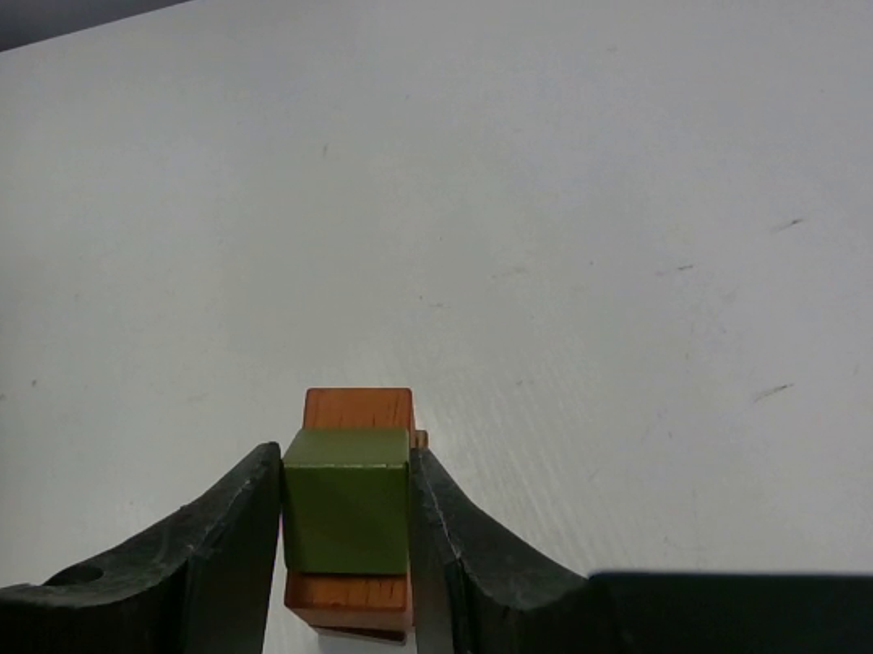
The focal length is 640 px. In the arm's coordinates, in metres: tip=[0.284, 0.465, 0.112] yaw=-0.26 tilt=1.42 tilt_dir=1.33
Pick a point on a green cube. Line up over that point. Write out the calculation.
Green cube: pixel (346, 513)
Going straight down, the gripper lands at: (343, 463)
Offset right in the picture ≈ 0.001 m
Offset up in the picture ≈ -0.011 m
Picture right, in the arm's axes = (cos(yaw), sin(yaw)) = (cos(-0.26), sin(-0.26)) = (0.966, -0.257)
Picture up, in the arm's axes = (-sin(yaw), cos(yaw)) = (0.257, 0.966)
Move = offset right × picture right + offset up × picture up = 0.001 × (0.966, -0.257) + (-0.011) × (0.257, 0.966) = (-0.002, -0.011) m
Target = tip + move = (0.284, 0.465) + (-0.002, -0.011) = (0.282, 0.454) m
Length of the move = √((-0.002)² + (-0.011)²) = 0.011 m
Lined up before the move (within 0.02 m)? 0.011 < 0.02, so yes
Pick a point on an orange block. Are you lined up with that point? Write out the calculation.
Orange block: pixel (357, 409)
Going straight down, the gripper lands at: (343, 463)
Offset right in the picture ≈ 0.001 m
Offset up in the picture ≈ 0.022 m
Picture right, in the arm's axes = (cos(yaw), sin(yaw)) = (cos(-0.26), sin(-0.26)) = (0.966, -0.257)
Picture up, in the arm's axes = (-sin(yaw), cos(yaw)) = (0.257, 0.966)
Move = offset right × picture right + offset up × picture up = 0.001 × (0.966, -0.257) + 0.022 × (0.257, 0.966) = (0.007, 0.021) m
Target = tip + move = (0.284, 0.465) + (0.007, 0.021) = (0.291, 0.486) m
Length of the move = √(0.007² + 0.021²) = 0.022 m
Lined up (within 0.02 m)? 0.022 ≥ 0.02, so no
